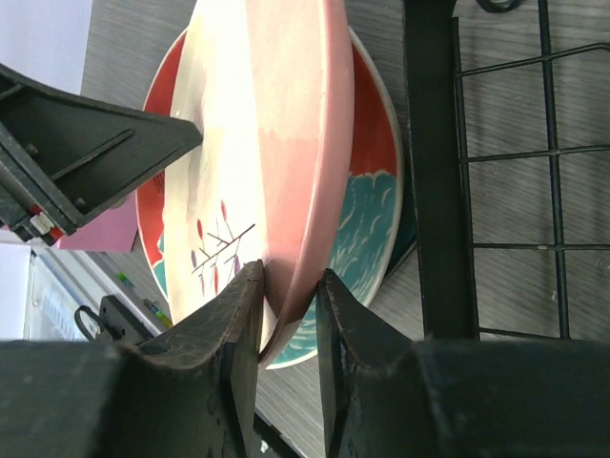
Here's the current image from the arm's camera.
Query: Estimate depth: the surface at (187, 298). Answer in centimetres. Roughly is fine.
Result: 24 centimetres
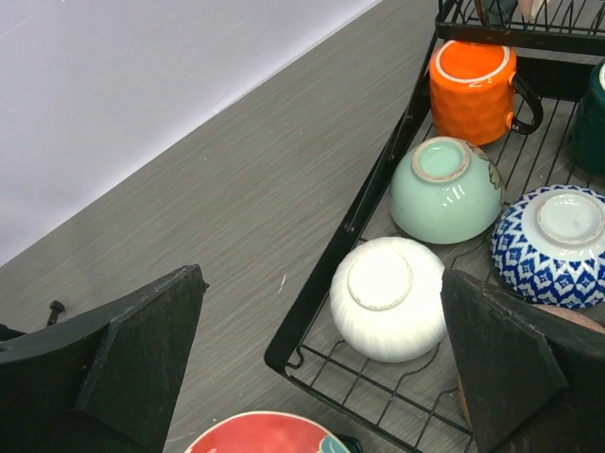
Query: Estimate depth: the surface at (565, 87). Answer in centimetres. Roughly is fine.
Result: 42 centimetres
